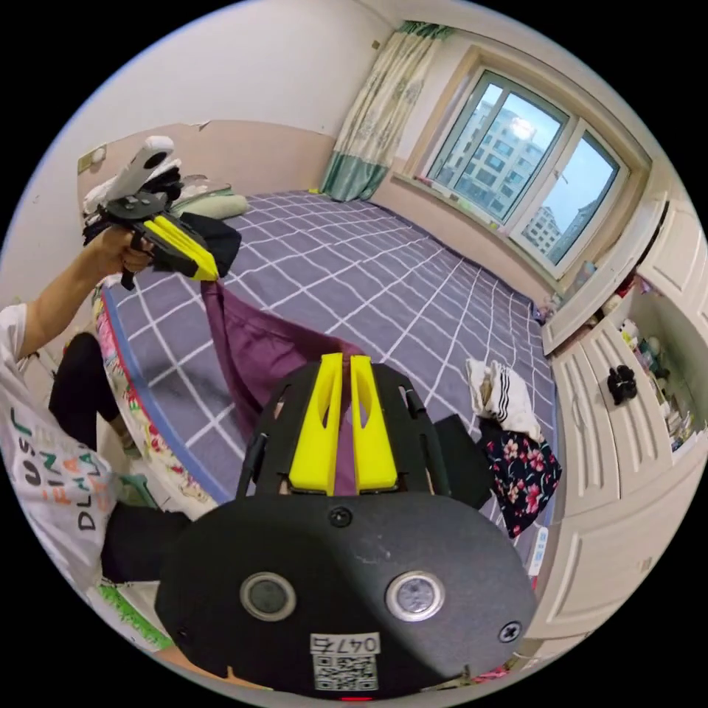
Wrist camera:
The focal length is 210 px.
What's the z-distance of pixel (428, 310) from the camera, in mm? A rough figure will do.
885mm
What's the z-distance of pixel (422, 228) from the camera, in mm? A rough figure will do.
1535mm
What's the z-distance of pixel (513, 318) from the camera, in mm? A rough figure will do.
1241mm
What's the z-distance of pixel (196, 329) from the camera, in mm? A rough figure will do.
478mm
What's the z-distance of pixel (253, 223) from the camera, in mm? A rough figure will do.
889mm
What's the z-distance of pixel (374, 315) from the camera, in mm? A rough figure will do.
747mm
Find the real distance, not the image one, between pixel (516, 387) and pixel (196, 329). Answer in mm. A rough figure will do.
1049mm
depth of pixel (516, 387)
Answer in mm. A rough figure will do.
610mm
